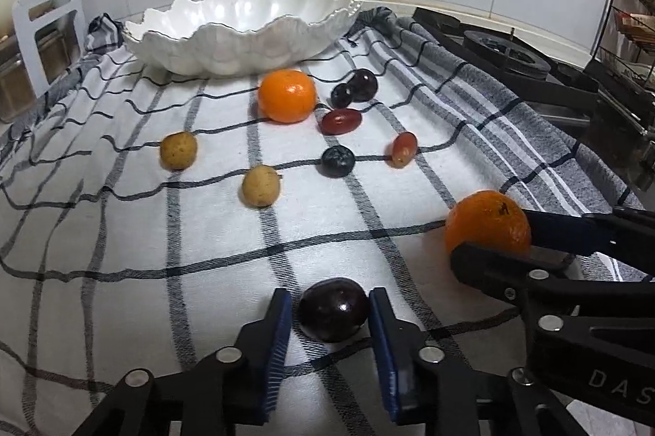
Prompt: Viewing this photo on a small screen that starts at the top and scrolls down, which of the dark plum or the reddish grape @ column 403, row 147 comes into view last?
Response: The dark plum.

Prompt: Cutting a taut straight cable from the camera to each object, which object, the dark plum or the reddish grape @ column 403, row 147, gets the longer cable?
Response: The reddish grape.

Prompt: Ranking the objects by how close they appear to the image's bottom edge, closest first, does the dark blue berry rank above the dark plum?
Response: No.

